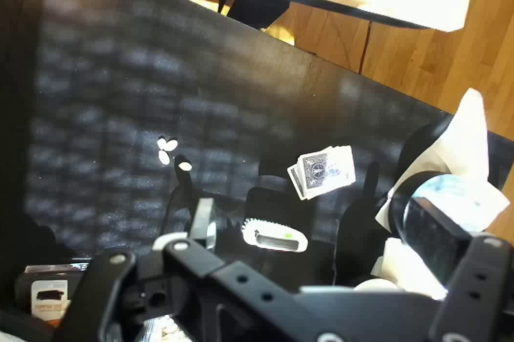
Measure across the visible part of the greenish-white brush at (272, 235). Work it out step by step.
True size ≈ 11.4 cm
Endpoints: (241, 229), (307, 243)
Size in the image = √((307 - 241)² + (243 - 229)²) = 67 px
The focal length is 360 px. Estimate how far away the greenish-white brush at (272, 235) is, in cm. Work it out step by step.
Depth = focal length × true size / size in the image = 360 × 11.4 / 67 = 61.3 cm
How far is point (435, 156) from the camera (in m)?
0.607
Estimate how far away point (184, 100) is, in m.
0.556
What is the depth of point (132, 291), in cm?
10.2
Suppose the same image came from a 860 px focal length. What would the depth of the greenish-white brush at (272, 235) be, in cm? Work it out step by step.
Depth = focal length × true size / size in the image = 860 × 11.4 / 67 = 146.3 cm
